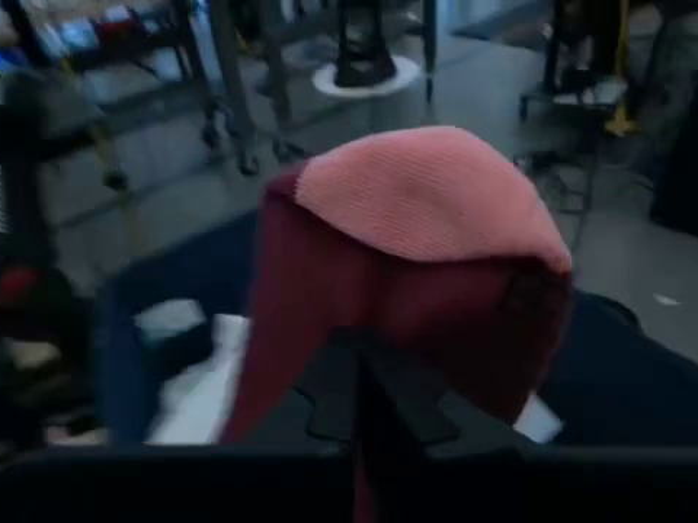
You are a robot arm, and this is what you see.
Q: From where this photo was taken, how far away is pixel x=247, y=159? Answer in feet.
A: 8.8 feet.
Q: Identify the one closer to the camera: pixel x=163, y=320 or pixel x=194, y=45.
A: Pixel x=163, y=320.
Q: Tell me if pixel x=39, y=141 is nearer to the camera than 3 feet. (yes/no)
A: Yes.
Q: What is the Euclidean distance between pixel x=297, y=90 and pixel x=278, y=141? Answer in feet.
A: 1.4 feet.
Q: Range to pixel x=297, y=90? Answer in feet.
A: 9.7 feet.
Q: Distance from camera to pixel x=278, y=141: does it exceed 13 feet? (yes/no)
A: No.
